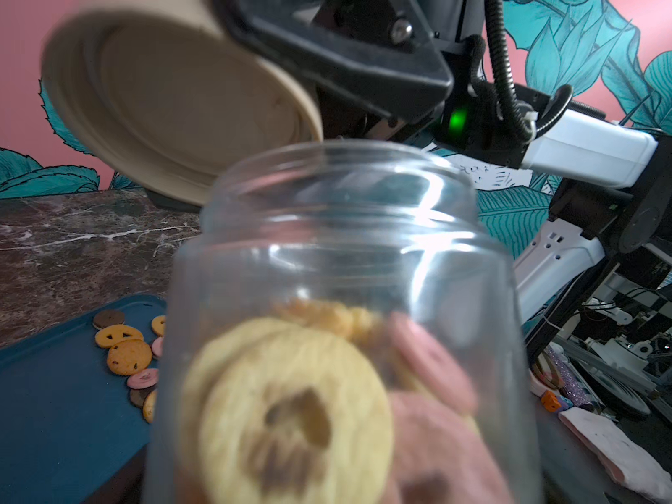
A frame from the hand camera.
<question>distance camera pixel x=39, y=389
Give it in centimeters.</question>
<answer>27.6 cm</answer>
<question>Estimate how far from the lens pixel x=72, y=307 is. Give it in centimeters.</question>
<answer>36.4 cm</answer>
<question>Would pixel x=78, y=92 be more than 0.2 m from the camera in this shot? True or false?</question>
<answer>false</answer>
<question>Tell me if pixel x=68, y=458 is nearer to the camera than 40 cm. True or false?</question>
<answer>true</answer>
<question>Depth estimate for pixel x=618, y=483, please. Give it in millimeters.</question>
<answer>509 mm</answer>
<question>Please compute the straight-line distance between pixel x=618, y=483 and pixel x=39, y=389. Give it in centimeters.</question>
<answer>86.4 cm</answer>
